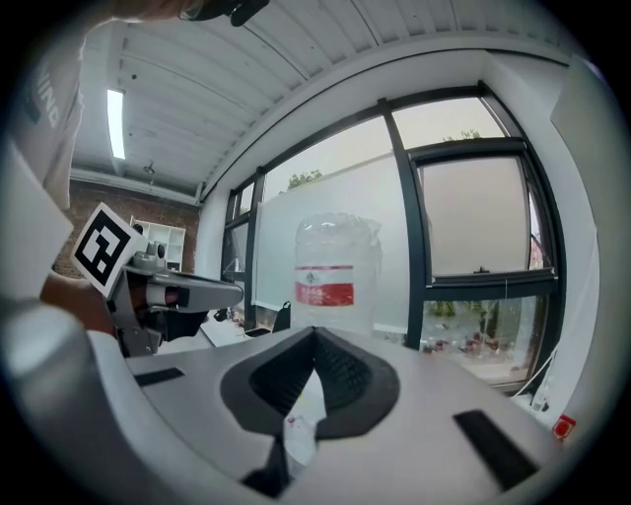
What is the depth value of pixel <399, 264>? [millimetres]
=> 830mm
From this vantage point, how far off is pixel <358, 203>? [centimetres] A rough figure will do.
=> 103cm
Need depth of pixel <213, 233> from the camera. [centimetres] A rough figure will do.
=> 212cm
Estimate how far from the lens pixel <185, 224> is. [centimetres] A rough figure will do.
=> 249cm
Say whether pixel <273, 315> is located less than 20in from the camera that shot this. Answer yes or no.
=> no
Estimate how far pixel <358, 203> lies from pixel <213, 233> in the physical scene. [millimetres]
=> 2268mm
